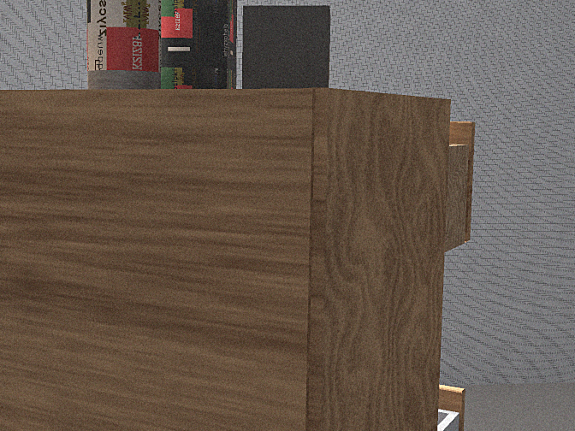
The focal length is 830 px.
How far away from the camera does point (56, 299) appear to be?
0.554 meters

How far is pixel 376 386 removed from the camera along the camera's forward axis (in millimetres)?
554

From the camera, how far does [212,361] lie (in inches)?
19.69

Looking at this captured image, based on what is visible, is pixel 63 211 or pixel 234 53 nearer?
pixel 63 211

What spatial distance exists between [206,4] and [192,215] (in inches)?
8.48

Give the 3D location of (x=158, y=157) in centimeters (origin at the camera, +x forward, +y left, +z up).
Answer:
(50.4, 7.8, 3.5)

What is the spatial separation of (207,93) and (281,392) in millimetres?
179

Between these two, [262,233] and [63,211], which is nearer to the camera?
[262,233]

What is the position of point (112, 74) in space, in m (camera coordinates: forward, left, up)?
(0.573, 0.121, 0.097)

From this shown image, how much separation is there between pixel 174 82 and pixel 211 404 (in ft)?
0.866

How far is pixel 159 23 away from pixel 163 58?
5.6 cm

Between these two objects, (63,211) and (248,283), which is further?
(63,211)

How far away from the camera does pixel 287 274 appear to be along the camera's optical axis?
1.546 ft

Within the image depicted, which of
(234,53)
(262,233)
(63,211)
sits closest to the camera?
(262,233)

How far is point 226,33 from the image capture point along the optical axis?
641 millimetres

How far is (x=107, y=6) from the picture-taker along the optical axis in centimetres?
56.9

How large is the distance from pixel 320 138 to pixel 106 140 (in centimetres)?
14.7

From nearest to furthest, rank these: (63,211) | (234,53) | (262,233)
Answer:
(262,233) < (63,211) < (234,53)

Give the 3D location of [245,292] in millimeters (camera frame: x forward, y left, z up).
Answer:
(485, 25, -45)

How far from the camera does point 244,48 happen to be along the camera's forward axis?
54.9cm

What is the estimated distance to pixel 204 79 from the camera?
645mm

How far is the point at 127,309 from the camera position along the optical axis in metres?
0.527

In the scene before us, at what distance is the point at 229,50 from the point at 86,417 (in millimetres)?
300
